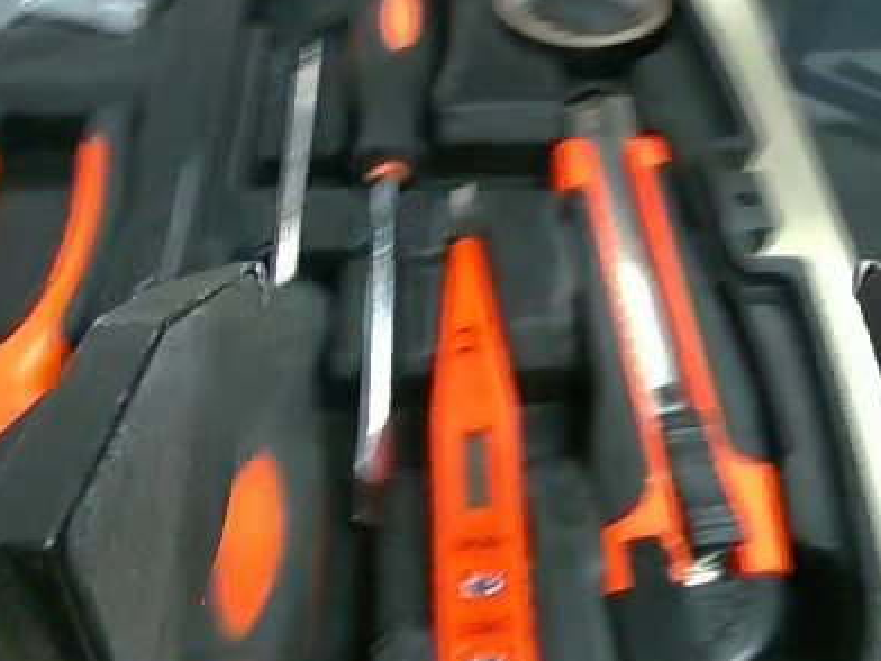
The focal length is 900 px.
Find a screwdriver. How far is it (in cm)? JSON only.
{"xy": [484, 628], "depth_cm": 15.8}
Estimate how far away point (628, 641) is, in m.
0.162
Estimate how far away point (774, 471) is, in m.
0.186
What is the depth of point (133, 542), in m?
0.067
